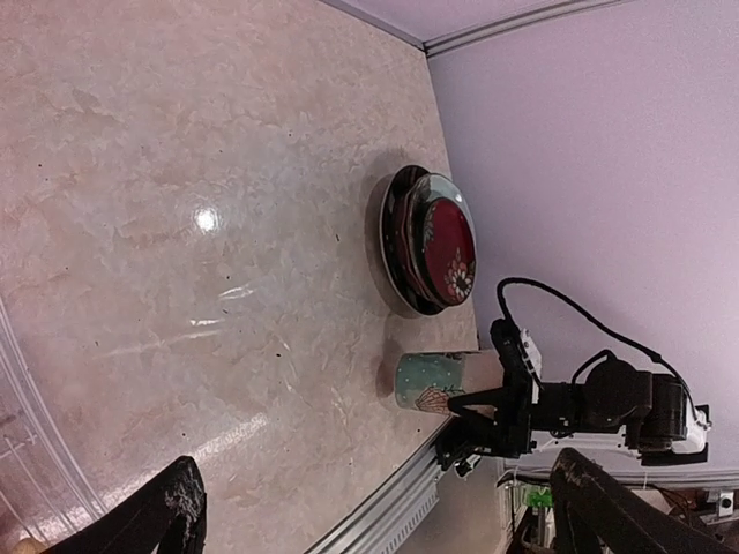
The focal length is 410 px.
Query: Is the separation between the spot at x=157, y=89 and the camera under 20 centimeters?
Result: No
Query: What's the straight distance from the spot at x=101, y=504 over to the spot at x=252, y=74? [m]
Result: Roughly 0.446 meters
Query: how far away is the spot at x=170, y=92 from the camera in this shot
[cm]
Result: Roughly 32.2 centimeters
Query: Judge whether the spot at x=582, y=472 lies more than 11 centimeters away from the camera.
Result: No
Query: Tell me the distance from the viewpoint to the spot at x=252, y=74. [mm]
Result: Roughly 403 millimeters
